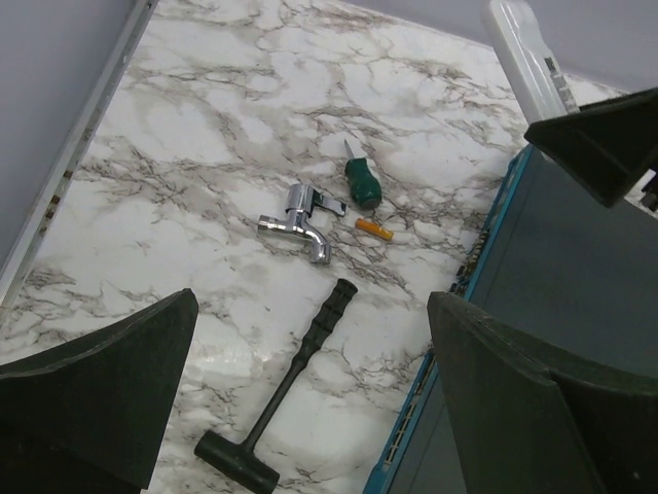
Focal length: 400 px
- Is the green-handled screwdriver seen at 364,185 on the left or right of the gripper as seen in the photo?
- Right.
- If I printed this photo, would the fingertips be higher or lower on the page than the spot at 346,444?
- Higher.
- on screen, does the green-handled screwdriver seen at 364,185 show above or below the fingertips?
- Above.
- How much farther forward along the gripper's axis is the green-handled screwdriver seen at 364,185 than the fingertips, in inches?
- Approx. 10.0 in.
